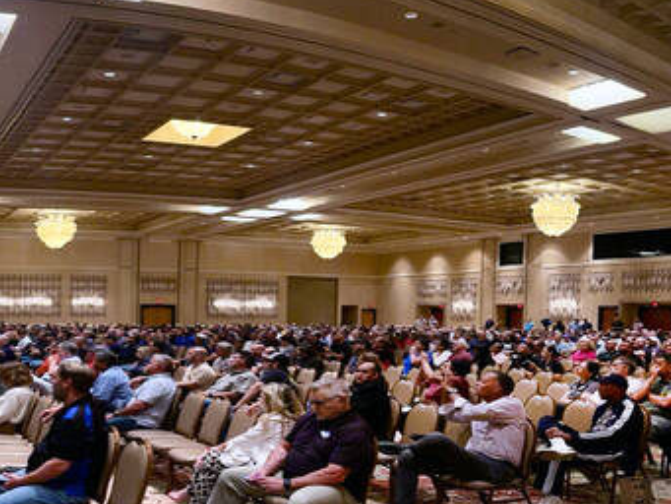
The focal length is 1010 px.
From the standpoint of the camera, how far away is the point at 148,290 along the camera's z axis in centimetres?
3617

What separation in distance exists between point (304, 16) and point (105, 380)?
4.42 metres

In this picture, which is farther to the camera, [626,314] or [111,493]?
[626,314]

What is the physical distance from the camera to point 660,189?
28.0 m

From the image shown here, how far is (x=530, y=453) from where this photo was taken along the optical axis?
7224 millimetres

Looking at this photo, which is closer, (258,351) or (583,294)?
(258,351)

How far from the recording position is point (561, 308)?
36.1 m

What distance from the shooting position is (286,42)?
11.2m

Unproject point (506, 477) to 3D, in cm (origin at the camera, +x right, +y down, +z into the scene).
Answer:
(99, 144, 713)

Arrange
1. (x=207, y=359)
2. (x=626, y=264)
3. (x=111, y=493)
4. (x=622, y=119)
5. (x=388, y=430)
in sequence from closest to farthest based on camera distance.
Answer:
(x=111, y=493), (x=388, y=430), (x=207, y=359), (x=622, y=119), (x=626, y=264)

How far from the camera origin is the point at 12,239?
1288 inches

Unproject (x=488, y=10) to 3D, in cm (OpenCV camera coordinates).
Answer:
(133, -232, 1072)

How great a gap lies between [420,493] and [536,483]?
2.97 feet

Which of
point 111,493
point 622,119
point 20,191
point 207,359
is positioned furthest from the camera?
point 20,191

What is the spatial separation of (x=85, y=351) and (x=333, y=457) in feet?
20.5

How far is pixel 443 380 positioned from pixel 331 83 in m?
5.42

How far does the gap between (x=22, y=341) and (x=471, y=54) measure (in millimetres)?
8791

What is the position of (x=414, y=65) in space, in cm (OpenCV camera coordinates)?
(78, -214, 1257)

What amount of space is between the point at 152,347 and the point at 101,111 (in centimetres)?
366

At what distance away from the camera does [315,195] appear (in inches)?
956

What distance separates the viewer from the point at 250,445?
6503 mm

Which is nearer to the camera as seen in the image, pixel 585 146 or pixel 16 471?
pixel 16 471

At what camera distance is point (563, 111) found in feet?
51.1
